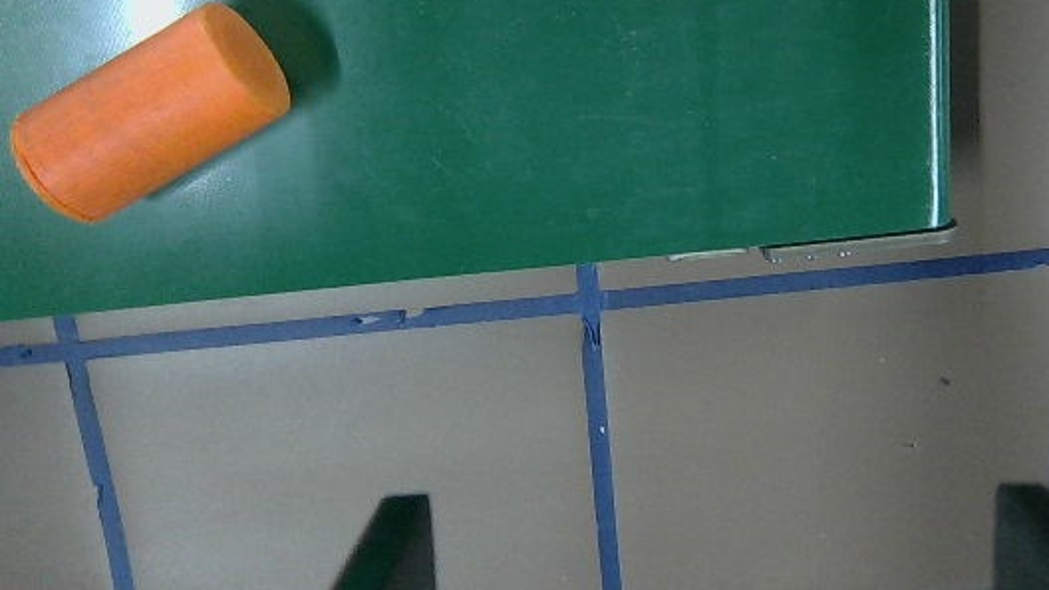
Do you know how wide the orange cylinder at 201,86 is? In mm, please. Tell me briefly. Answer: Close to 47 mm.
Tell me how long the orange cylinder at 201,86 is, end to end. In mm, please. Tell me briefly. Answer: Around 94 mm long.
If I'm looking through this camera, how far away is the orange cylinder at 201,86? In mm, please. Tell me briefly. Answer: I'd say 326 mm.
